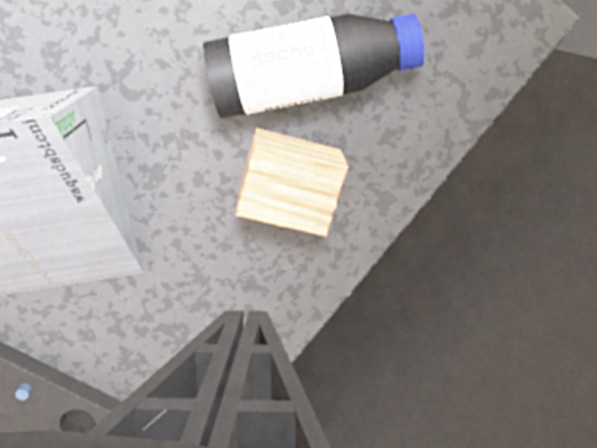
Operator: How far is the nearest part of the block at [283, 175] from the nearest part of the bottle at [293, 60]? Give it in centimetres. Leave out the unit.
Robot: 1.4
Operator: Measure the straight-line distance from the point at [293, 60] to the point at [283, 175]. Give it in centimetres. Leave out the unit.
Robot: 6.4
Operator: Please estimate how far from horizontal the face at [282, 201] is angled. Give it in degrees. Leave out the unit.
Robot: 0
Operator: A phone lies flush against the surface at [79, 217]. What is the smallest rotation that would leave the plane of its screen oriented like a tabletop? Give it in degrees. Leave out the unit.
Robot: 36
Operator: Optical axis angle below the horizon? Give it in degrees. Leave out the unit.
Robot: 69
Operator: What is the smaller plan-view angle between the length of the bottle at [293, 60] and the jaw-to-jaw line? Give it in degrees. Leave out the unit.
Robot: 12
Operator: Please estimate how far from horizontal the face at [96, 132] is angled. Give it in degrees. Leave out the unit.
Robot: 90
